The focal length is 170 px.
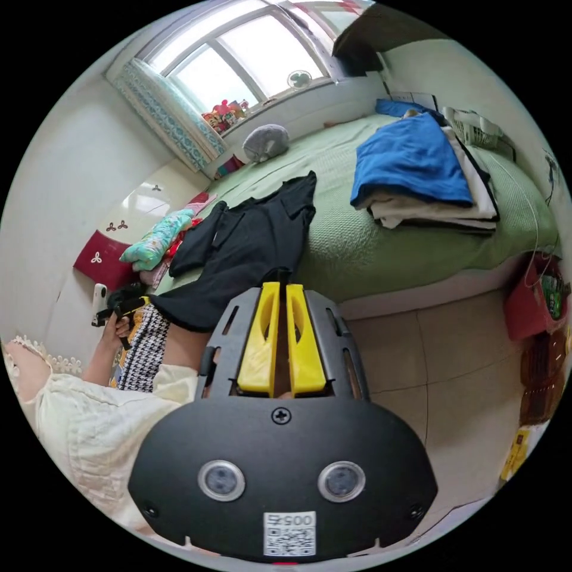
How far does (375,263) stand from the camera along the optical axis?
0.280 metres

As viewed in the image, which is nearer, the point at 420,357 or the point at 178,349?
the point at 178,349

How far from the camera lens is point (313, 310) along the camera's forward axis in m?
0.092

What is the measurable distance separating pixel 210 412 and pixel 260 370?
2.6 cm

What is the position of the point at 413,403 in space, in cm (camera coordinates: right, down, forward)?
(42.9, 38.6, 38.5)

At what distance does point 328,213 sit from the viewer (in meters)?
0.346

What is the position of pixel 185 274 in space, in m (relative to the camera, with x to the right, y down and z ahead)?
(-0.440, -0.062, 0.632)

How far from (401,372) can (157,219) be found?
177.2 centimetres

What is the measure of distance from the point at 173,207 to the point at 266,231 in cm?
132.7

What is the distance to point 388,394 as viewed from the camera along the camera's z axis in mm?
448

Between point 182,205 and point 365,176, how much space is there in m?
1.633

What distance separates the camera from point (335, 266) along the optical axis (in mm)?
315

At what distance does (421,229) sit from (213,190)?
165.0cm

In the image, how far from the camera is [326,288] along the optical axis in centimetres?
34.4

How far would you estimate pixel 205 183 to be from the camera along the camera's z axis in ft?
4.962

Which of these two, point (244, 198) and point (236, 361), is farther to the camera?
point (244, 198)

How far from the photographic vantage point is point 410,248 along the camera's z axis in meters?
0.248

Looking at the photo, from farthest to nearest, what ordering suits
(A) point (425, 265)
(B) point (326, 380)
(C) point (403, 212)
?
(A) point (425, 265)
(C) point (403, 212)
(B) point (326, 380)

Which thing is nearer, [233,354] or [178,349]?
[233,354]

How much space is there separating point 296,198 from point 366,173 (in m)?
0.264

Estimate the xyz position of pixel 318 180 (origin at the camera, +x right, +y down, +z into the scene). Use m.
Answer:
(0.096, -0.342, 0.454)

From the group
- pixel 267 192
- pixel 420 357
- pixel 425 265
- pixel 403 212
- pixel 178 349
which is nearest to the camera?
pixel 403 212

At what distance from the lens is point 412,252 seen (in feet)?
0.812
